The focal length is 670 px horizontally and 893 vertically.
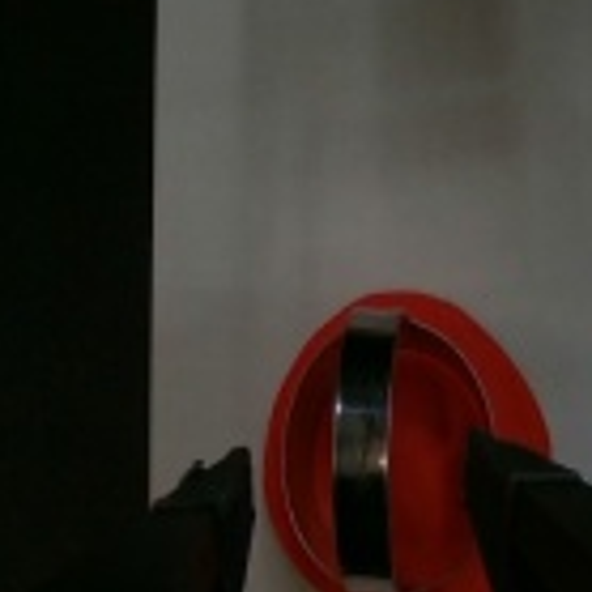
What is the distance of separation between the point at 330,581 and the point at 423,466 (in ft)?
0.131

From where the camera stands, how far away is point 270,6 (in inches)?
9.63

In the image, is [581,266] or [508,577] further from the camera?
[581,266]

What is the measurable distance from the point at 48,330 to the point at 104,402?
0.106 feet

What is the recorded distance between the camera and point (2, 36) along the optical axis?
0.278m

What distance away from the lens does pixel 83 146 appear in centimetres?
25.9

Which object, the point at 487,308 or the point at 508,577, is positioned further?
the point at 487,308

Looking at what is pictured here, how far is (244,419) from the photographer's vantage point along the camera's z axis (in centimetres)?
21.9

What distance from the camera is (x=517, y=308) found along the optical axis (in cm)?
20.4

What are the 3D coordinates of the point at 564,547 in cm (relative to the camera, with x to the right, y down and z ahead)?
(3.9, 2.7, 9.4)

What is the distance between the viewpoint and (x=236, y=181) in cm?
23.6

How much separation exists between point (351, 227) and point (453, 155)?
0.121ft

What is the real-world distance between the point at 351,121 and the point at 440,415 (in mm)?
82

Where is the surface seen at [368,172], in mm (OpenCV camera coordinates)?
(24, -30, 224)

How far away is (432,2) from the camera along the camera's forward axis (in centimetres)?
22.9

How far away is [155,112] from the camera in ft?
0.820

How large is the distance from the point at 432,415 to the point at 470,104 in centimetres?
7.9

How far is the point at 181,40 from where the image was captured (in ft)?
0.824

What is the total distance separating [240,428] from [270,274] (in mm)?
40

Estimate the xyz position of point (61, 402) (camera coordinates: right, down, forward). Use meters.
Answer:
(-0.085, 0.029, 0.242)

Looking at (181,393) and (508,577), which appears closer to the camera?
(508,577)
